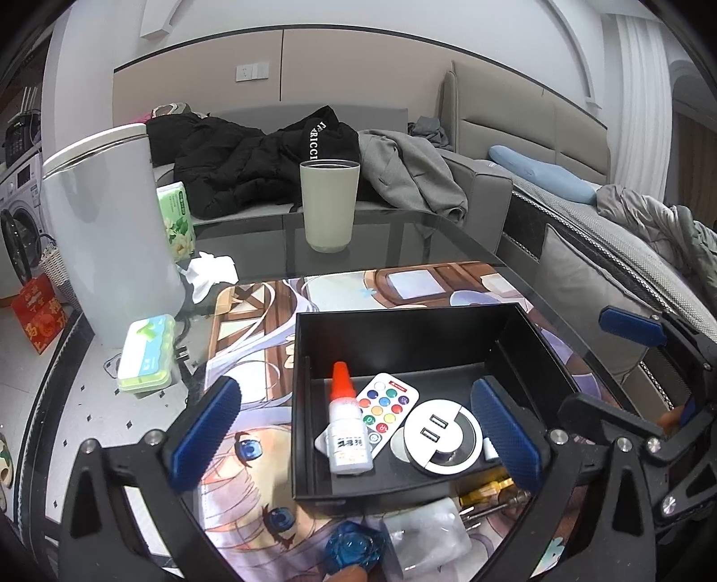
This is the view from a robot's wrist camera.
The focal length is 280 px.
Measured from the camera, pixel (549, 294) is 0.623 meters away.
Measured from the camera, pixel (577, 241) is 0.671 meters away.
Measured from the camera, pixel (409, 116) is 1.236 meters away.
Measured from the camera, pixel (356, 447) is 0.148 meters away.
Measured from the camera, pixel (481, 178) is 0.774 meters away.
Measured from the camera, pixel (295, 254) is 0.396 meters away.
